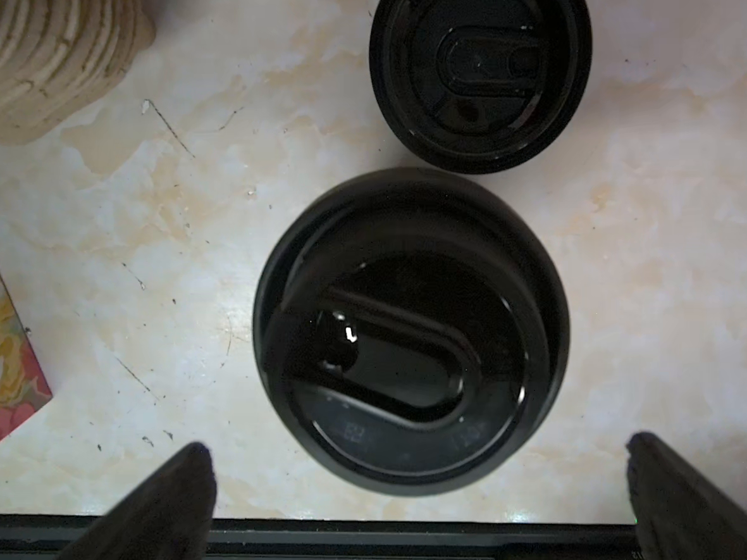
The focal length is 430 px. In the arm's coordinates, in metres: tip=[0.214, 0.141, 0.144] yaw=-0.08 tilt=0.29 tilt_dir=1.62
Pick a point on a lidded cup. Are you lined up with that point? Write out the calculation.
Lidded cup: pixel (411, 329)
Going straight down, the gripper lands at: (426, 423)
Error right in the picture ≈ -0.004 m
Error up in the picture ≈ 0.025 m
Picture right, in the arm's axes = (cos(yaw), sin(yaw)) = (cos(-0.08), sin(-0.08)) = (0.997, -0.080)
Picture up, in the arm's axes = (-sin(yaw), cos(yaw)) = (0.080, 0.997)
Move = error right × picture right + error up × picture up = -0.004 × (0.997, -0.080) + 0.025 × (0.080, 0.997) = (-0.002, 0.025) m
Goal = tip + move = (0.214, 0.141) + (-0.002, 0.025) = (0.212, 0.166) m
Length of the move = √((-0.002)² + 0.025²) = 0.025 m
Lined up (within 0.02 m)? 0.025 ≥ 0.02, so no
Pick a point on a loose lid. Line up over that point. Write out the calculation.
Loose lid: pixel (479, 49)
Going straight down, the gripper lands at: (426, 423)
Error right in the picture ≈ 0.019 m
Error up in the picture ≈ 0.104 m
Picture right, in the arm's axes = (cos(yaw), sin(yaw)) = (cos(-0.08), sin(-0.08)) = (0.997, -0.080)
Picture up, in the arm's axes = (-sin(yaw), cos(yaw)) = (0.080, 0.997)
Move = error right × picture right + error up × picture up = 0.019 × (0.997, -0.080) + 0.104 × (0.080, 0.997) = (0.027, 0.102) m
Goal = tip + move = (0.214, 0.141) + (0.027, 0.102) = (0.241, 0.243) m
Length of the move = √(0.027² + 0.102²) = 0.106 m
Lined up already (within 0.02 m)? 0.106 ≥ 0.02, so no
